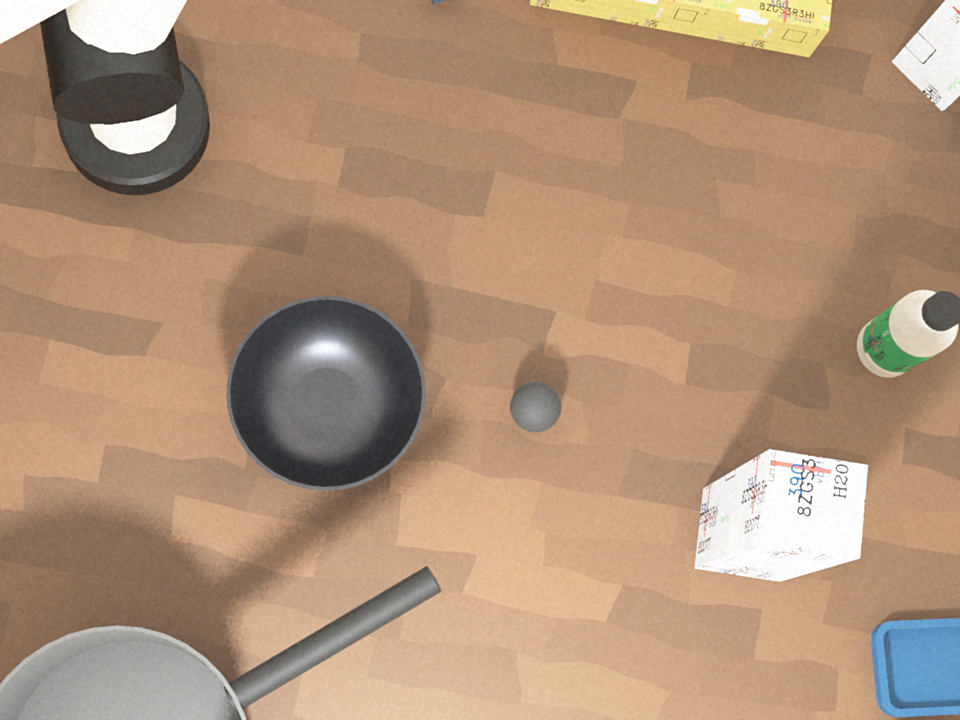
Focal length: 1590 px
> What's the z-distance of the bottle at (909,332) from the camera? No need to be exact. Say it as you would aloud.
One hundred twenty-eight centimetres.
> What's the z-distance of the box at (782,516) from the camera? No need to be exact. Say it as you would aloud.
One hundred thirteen centimetres.
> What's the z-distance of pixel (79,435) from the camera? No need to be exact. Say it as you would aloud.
One hundred thirty centimetres.
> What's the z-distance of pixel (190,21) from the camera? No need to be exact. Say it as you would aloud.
One hundred thirty-nine centimetres.
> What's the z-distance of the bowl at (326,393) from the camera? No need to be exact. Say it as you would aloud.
One hundred thirty-two centimetres.
